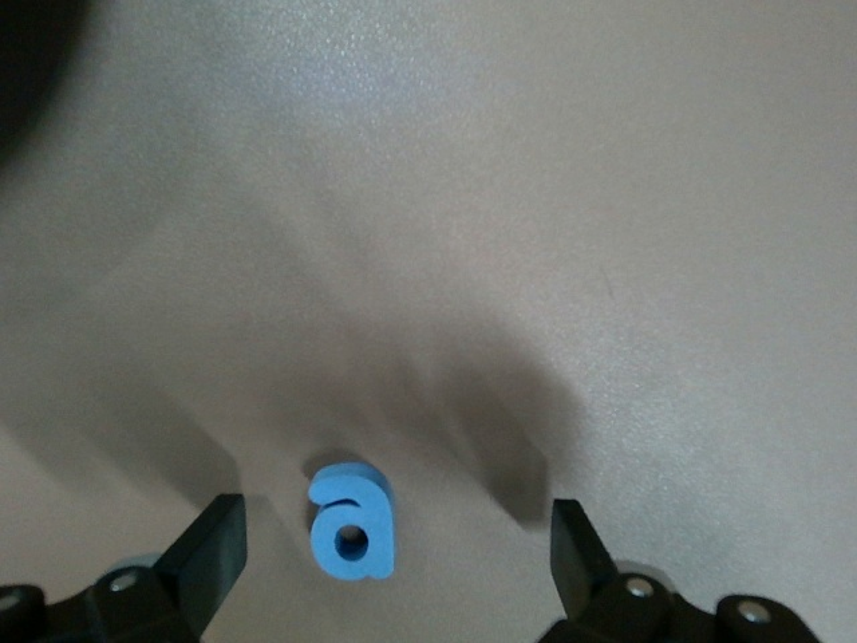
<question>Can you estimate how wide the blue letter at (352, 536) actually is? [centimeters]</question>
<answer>About 2.2 centimeters across.</answer>
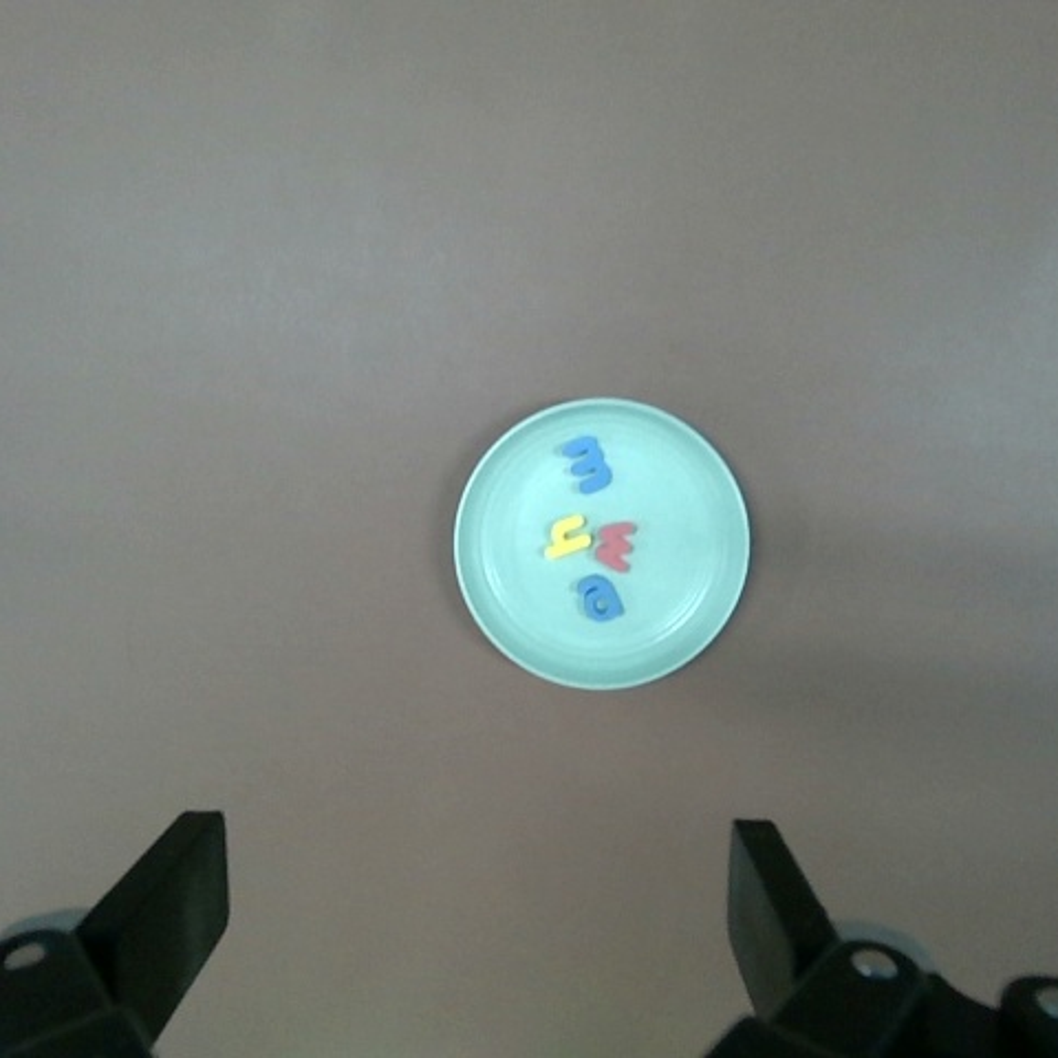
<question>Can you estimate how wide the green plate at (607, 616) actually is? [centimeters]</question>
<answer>About 19.9 centimeters across.</answer>
